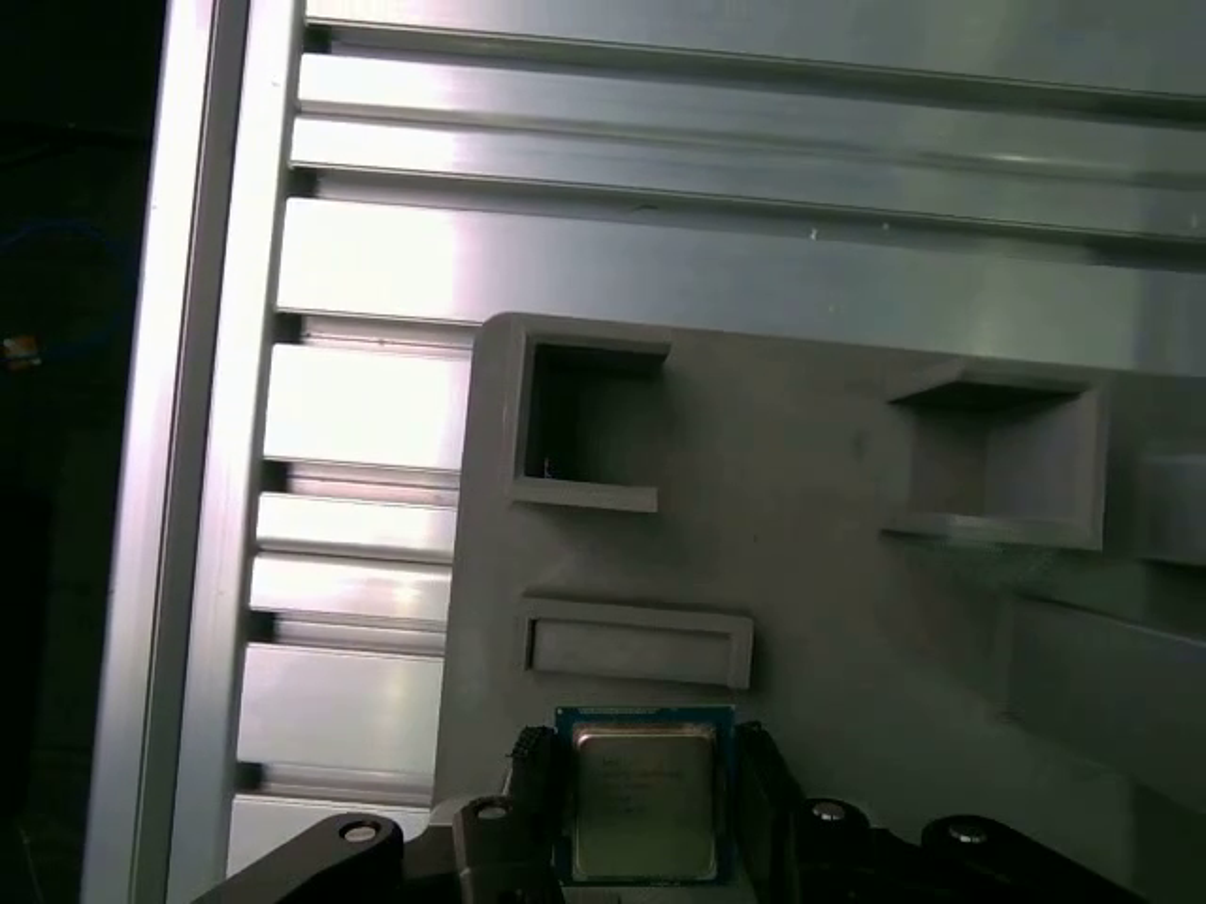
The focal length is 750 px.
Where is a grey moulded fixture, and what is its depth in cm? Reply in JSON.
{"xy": [1007, 437], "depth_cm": 18.2}
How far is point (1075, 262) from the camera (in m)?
0.205
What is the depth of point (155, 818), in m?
0.195
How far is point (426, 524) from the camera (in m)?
0.198
